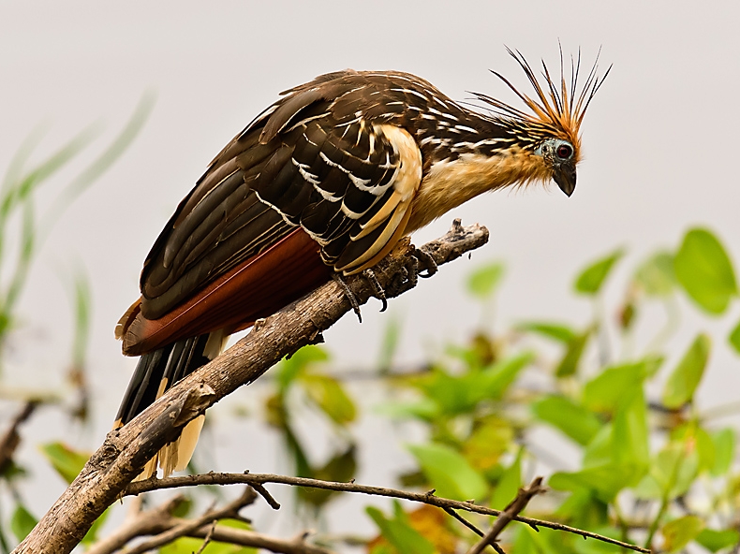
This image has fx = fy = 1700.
Looking at this picture, how long is the thin branch near (362, 490) in cm? Say it as you would aloud.
Forty-nine centimetres
Would you mind estimating how wide the hoatzin bird near (328, 206) is in cm? Say it as you would aloud.
Nineteen centimetres
